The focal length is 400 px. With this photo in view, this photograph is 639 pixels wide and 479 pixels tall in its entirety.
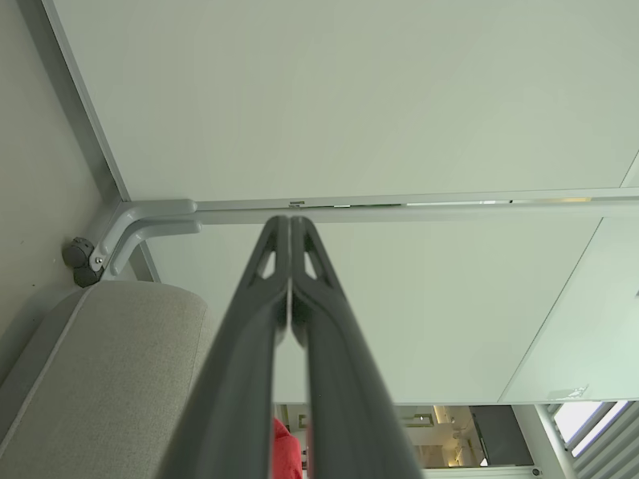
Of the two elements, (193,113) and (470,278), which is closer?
(193,113)

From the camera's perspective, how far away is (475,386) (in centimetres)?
150.9

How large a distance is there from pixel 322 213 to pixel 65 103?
611 mm

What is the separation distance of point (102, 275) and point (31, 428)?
14.23 inches

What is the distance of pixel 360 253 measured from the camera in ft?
3.40

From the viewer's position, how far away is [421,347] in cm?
133.1

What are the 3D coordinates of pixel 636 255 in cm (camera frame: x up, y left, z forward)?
(-4.0, -84.0, 111.5)

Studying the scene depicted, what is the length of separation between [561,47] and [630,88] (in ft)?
0.58

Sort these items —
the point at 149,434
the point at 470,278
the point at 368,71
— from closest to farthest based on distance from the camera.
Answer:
the point at 149,434 → the point at 368,71 → the point at 470,278

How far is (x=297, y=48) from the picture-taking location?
0.68 m

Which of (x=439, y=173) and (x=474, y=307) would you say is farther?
(x=474, y=307)

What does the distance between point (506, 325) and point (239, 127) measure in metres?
1.00

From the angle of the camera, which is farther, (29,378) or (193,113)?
(193,113)

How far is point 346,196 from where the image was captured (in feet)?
2.99

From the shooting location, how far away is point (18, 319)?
640mm

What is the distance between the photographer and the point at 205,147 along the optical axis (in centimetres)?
80.3

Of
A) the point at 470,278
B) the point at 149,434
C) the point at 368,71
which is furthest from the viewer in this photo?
the point at 470,278

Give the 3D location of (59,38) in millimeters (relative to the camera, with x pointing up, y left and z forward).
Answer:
(367, 472, 635)

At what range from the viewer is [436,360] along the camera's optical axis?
138.6 cm

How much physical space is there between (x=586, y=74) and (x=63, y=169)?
1034mm

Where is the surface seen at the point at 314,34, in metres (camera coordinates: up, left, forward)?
(0.360, 0.008, 0.666)

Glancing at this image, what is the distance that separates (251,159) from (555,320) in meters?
1.07

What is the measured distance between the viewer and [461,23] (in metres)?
0.67
